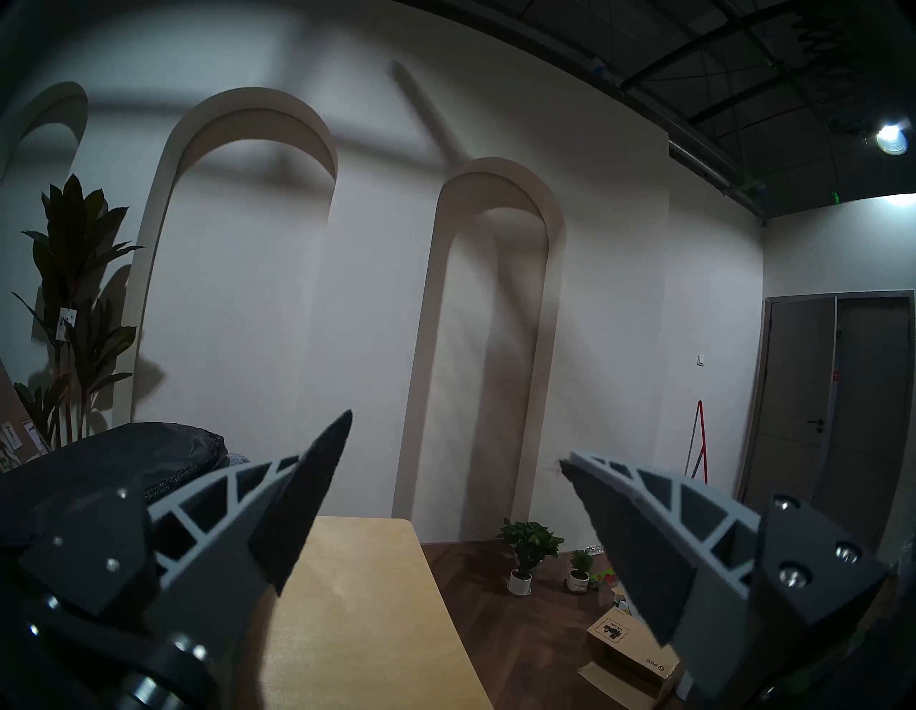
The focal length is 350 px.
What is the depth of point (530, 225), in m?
2.093
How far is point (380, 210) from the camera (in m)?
1.603
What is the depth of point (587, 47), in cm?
309.5
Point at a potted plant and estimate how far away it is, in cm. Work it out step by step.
Location: (577, 583)
Edges: (575, 593), (584, 550)
Size in the image = √((584 − 575)² + (593 − 550)²) = 44 px
Real size ≈ 21.5 cm
Distance = focal length × real size / size in the image = 350 × 21.5 / 44 = 171.0 cm
